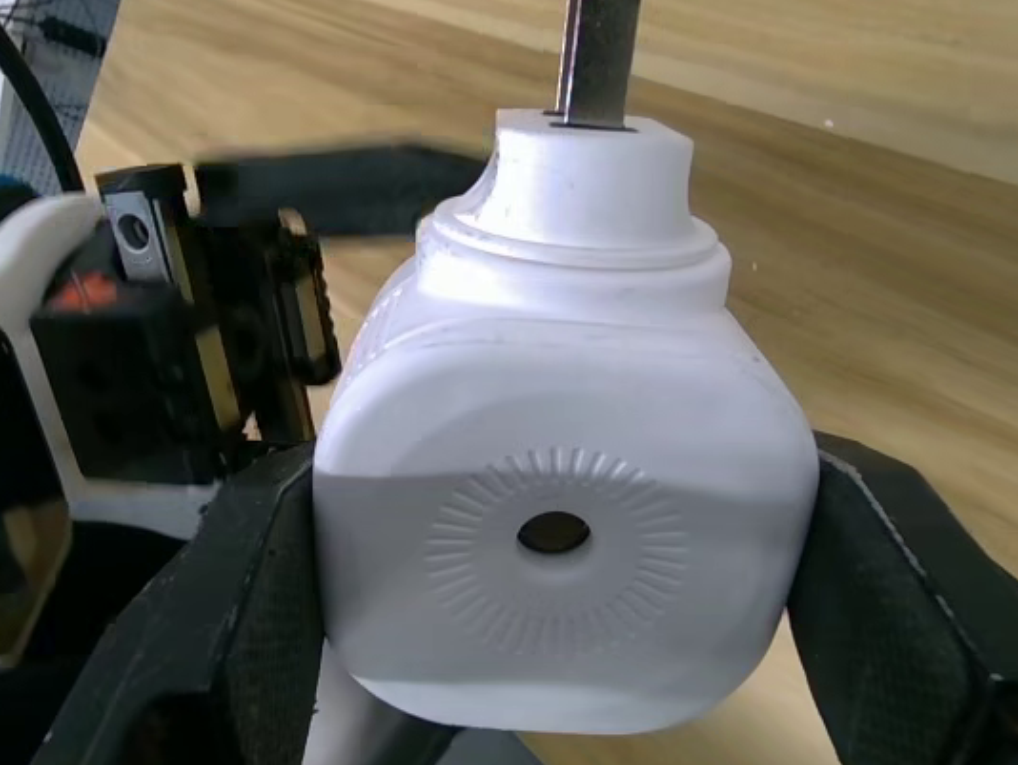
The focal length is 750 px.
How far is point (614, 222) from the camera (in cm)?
7.7
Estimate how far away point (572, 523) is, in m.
0.085
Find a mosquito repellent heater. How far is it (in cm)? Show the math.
Pixel: (561, 514)
Edge pixels: (476, 725), (690, 141)
Span in the image = √((690 − 476)² + (725 − 141)²) = 622 px
Physical span ≈ 7.3 cm
Distance from the camera = focal length × physical span / span in the image = 750 × 7.3 / 622 = 8.8 cm
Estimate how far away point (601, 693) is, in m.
0.091
